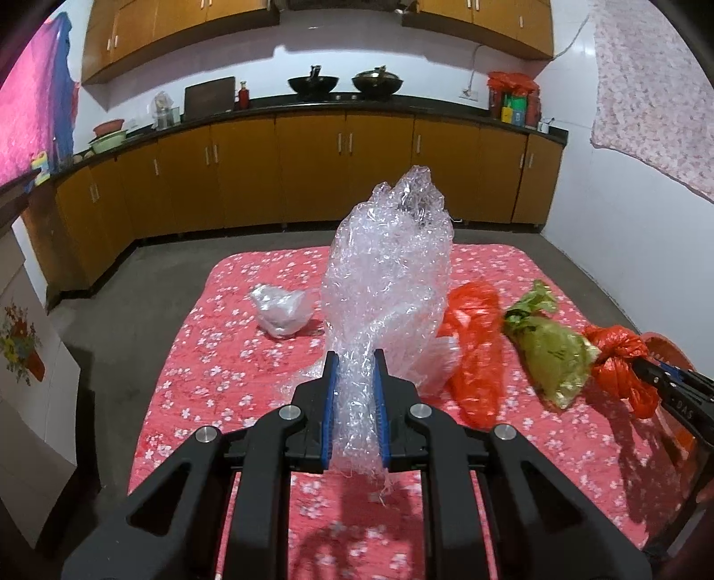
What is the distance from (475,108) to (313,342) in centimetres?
227.3

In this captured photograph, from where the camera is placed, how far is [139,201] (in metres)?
1.333

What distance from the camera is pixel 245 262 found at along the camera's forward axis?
411 millimetres

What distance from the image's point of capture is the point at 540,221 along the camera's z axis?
5.634 feet

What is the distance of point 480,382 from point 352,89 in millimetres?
2049

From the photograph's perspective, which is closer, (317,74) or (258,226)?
(317,74)

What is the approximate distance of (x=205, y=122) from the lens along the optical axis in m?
1.156

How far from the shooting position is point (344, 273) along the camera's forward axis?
0.418ft

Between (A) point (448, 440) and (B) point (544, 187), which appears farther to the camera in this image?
(B) point (544, 187)

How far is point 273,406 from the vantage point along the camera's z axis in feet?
0.709

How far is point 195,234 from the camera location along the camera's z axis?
5.290 ft

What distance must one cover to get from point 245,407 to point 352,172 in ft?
4.807

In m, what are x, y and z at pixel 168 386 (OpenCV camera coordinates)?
(-0.189, 0.097, 0.218)

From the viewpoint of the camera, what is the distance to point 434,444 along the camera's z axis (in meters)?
0.061

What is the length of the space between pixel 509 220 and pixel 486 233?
23.7 cm

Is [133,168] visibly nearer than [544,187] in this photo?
Yes

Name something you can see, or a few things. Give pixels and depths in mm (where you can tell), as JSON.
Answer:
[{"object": "small clear plastic bag", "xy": [281, 310]}, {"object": "red flowered table", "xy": [214, 366], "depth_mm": 245}]

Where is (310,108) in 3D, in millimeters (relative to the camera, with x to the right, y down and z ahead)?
(-240, -958, 1214)
